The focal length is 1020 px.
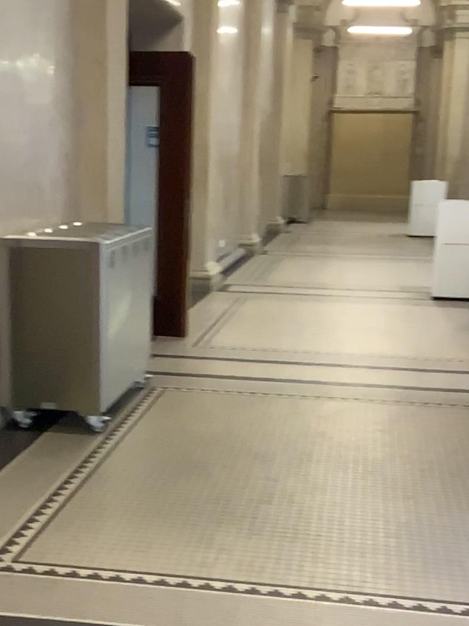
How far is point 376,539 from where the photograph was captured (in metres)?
3.87

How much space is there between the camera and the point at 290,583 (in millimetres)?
3474

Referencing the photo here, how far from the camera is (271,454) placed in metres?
4.91

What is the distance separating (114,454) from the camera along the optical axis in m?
4.87
